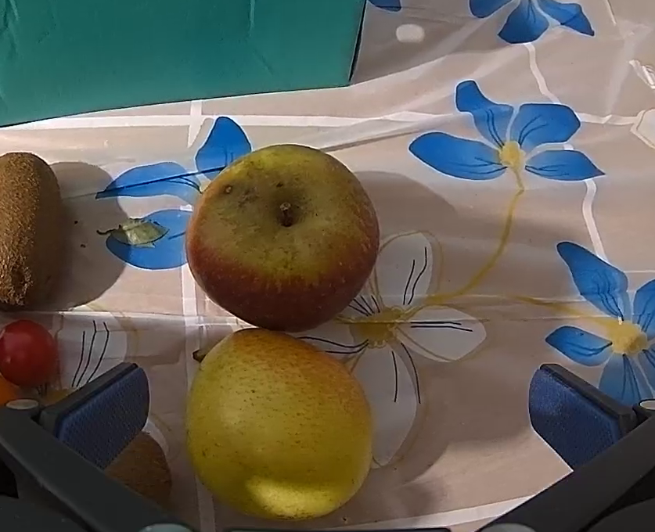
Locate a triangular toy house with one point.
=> I can't answer that: there isn't a triangular toy house in the photo.
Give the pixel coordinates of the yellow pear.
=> column 280, row 433
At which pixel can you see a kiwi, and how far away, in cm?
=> column 8, row 228, 20.2 cm
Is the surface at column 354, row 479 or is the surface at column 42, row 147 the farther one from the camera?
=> the surface at column 42, row 147
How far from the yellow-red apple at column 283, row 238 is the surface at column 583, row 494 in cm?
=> 14.2 cm
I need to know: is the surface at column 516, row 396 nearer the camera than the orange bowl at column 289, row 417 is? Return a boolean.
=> This image doesn't seem to have an orange bowl in it.
